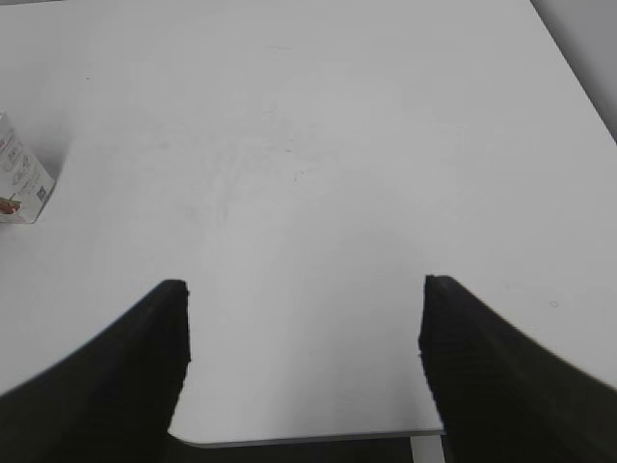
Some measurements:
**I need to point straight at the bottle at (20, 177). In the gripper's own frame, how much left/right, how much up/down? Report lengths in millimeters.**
Left by 240 mm / down by 68 mm

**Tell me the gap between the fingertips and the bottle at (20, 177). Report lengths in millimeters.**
Approximately 386 mm

